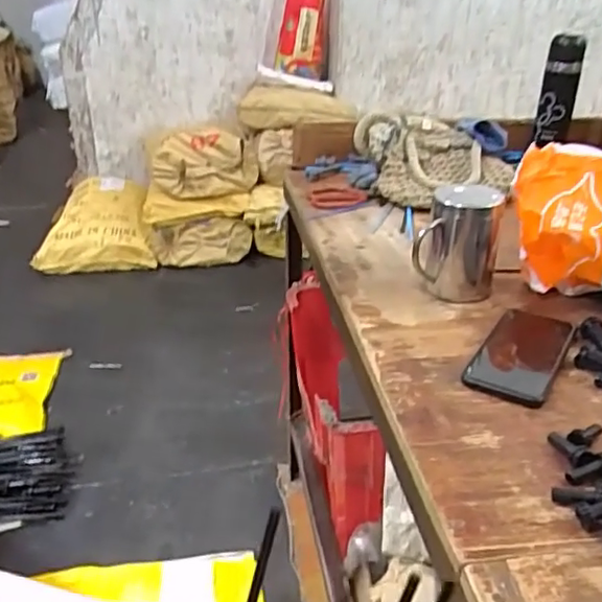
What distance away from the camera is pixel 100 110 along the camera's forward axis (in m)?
2.51

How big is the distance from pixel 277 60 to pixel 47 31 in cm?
95.7

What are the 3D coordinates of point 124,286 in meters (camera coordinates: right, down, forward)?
(-0.663, -0.053, 2.367)

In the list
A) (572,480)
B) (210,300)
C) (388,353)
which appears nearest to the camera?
(572,480)

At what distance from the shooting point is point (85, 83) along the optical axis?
240.4cm

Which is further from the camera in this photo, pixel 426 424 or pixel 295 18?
pixel 295 18

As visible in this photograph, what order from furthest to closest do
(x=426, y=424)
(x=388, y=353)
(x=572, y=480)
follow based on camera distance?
(x=388, y=353) → (x=426, y=424) → (x=572, y=480)

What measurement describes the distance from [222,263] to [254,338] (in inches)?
19.84

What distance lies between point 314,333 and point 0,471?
78.8 centimetres

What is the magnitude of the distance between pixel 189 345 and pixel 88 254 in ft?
1.93

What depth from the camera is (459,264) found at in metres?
0.78

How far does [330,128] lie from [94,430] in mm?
1008

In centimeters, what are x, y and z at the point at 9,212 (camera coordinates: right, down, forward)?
(-123.9, -37.6, 267.5)

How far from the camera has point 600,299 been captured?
0.71 metres

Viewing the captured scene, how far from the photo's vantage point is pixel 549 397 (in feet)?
1.85

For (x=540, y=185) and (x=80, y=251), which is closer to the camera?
(x=540, y=185)

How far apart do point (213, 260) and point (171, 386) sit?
64.2cm

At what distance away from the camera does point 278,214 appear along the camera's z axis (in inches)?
88.97

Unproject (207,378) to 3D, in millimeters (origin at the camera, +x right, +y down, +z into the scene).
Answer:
(-277, 231, 1861)

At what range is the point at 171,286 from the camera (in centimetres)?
229.9

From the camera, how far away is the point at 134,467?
151.2 cm

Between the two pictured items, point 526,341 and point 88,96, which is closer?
point 526,341

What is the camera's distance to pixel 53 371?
177.9cm
